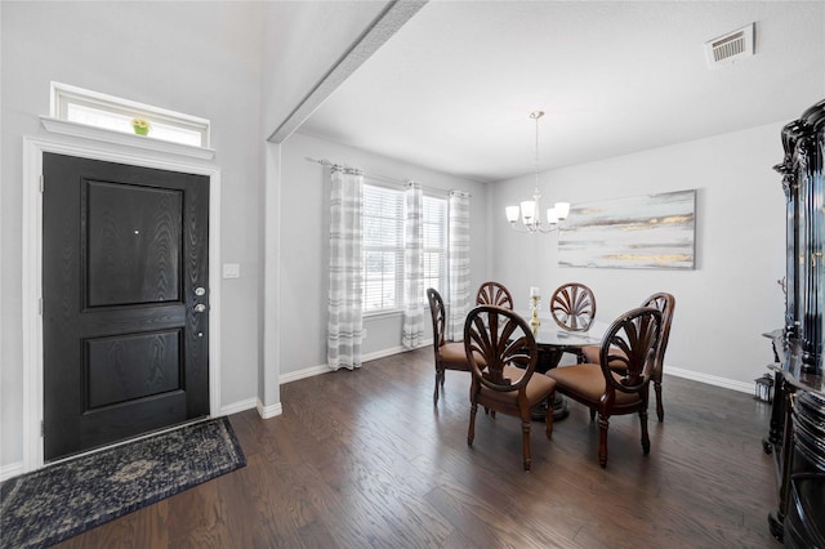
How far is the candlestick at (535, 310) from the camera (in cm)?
284.0
